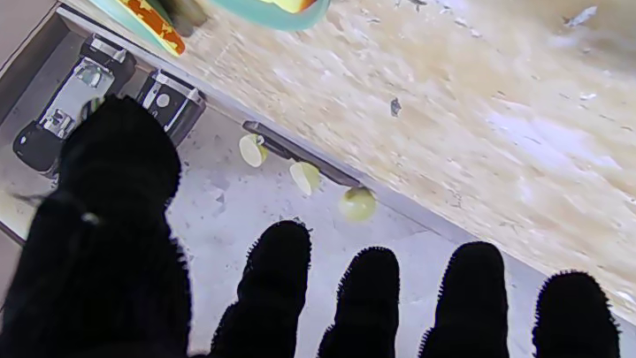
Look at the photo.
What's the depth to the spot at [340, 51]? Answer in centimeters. 30
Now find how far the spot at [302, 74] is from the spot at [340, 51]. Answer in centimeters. 8
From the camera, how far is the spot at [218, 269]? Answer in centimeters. 62
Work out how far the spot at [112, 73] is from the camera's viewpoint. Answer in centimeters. 73
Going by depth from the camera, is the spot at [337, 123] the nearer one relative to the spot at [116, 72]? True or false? true
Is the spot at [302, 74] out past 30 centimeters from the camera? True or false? true
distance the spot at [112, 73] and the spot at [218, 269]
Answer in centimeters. 35
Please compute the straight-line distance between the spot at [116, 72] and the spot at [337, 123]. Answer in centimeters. 44
